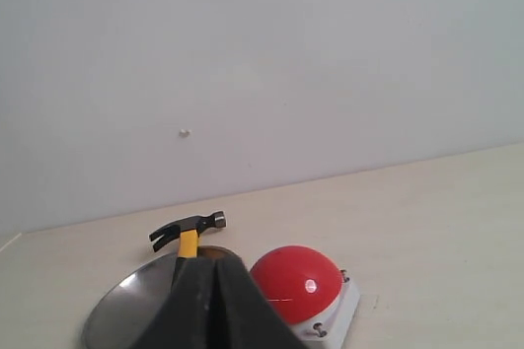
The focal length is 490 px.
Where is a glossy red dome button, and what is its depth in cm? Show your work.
Position in the image: (299, 280)
Edge pixels: (276, 248), (323, 311)
Size in the image = √((323 - 276)² + (311 - 248)²) = 79 px
Actual size ≈ 6.7 cm
Depth = focal length × actual size / size in the image = 490 × 6.7 / 79 = 41.6 cm
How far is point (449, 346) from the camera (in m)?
0.366
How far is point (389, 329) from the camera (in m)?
0.405
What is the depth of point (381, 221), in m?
0.552
